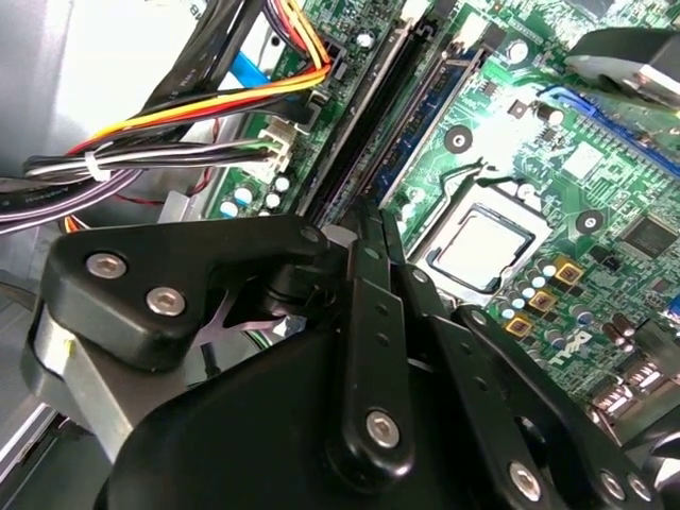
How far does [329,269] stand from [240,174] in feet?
0.299

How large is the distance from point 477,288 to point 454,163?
0.211 feet

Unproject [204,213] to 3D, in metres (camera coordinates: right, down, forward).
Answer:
(-0.066, -0.019, 0.207)

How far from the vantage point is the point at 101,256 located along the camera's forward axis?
0.247 feet

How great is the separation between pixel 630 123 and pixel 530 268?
8.1 centimetres

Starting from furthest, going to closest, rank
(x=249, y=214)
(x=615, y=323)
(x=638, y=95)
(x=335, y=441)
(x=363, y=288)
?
(x=615, y=323) > (x=249, y=214) > (x=638, y=95) > (x=363, y=288) > (x=335, y=441)

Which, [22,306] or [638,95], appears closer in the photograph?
[638,95]

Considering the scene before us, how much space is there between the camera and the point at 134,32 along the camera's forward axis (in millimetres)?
179

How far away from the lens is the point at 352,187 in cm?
18.7

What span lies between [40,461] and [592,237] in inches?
11.12

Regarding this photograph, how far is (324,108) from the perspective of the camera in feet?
0.574

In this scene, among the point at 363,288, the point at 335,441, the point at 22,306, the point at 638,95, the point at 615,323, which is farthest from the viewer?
the point at 615,323

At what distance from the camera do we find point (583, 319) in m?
0.215

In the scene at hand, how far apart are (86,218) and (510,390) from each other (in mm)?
213

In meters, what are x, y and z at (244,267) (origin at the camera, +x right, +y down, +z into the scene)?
(-0.022, 0.004, 0.099)

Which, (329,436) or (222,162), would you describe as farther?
(222,162)

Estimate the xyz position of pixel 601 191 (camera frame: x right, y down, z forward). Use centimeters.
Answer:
(11.8, -2.7, 18.8)

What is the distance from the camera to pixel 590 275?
0.209 metres

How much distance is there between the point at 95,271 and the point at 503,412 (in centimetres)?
8.0

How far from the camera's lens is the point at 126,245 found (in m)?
0.081

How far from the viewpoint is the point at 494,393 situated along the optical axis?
0.086 meters

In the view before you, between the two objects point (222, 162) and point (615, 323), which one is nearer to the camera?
point (222, 162)

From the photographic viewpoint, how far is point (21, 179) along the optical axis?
0.130 meters
